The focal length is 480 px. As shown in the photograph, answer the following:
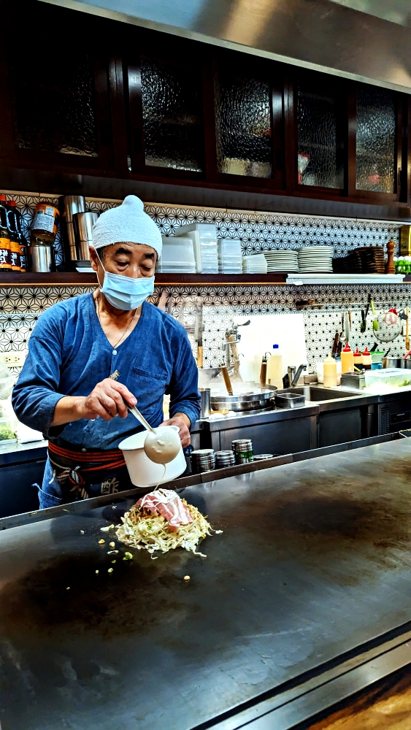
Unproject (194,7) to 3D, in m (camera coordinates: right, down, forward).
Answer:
(-0.02, -0.76, 1.03)

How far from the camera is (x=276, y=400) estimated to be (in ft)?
11.2

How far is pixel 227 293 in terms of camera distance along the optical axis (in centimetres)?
379

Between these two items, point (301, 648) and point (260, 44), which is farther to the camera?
point (260, 44)

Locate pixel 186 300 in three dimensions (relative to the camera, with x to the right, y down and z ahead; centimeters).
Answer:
(-14, -48, 360)

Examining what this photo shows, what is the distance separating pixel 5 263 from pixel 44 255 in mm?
227

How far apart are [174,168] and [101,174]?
0.50 metres

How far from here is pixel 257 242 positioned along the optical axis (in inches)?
156

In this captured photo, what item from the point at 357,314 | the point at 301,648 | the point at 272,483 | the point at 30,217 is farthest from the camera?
the point at 357,314

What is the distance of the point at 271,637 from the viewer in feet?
2.83

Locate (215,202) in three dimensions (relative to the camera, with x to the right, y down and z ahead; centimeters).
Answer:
(8, -119, 355)

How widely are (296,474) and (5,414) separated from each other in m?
1.71

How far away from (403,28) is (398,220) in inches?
146

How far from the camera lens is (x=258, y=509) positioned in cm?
143

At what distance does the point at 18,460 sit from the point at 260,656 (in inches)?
74.4

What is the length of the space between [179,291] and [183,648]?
9.56 feet

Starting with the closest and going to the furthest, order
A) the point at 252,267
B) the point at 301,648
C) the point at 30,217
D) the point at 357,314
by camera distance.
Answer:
the point at 301,648 < the point at 30,217 < the point at 252,267 < the point at 357,314

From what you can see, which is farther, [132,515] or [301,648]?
[132,515]

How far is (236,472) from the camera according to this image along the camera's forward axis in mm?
1800

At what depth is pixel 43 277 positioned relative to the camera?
2699 millimetres

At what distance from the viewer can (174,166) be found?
9.93 feet

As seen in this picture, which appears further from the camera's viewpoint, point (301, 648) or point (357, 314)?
point (357, 314)

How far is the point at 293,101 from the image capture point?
11.3 ft
